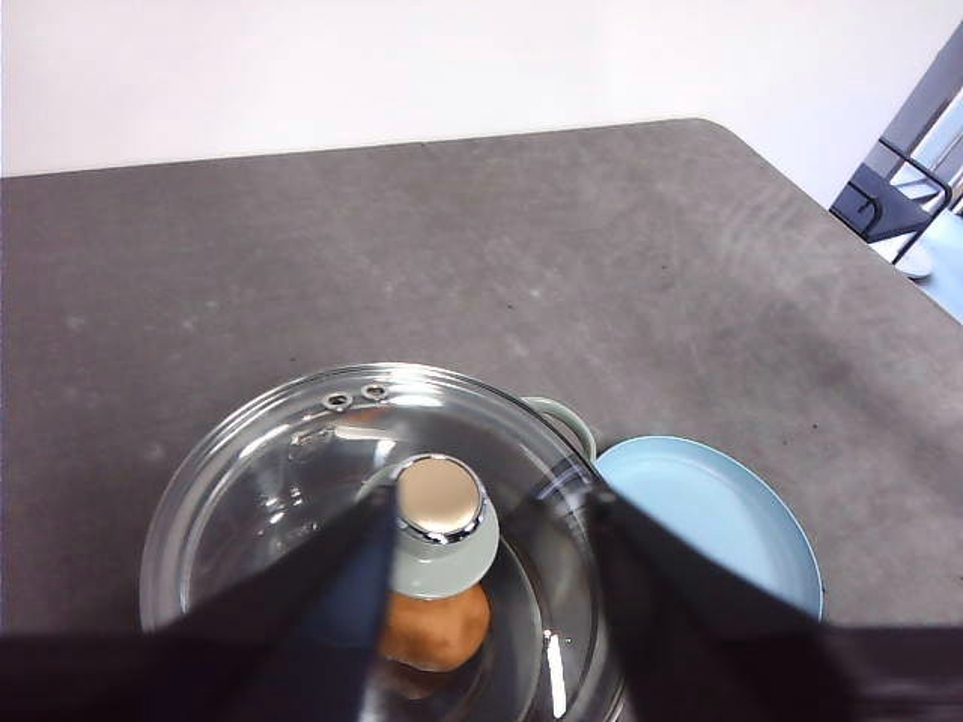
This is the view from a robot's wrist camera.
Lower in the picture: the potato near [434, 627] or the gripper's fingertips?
The potato near [434, 627] is lower in the picture.
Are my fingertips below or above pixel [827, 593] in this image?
The fingertips appear above pixel [827, 593] in the image.
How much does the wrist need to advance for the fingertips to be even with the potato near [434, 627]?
That'd be 16.3cm.
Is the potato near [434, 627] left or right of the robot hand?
Looks like left.
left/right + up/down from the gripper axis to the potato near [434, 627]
You'd move 3.0cm to the left and 17.6cm down.
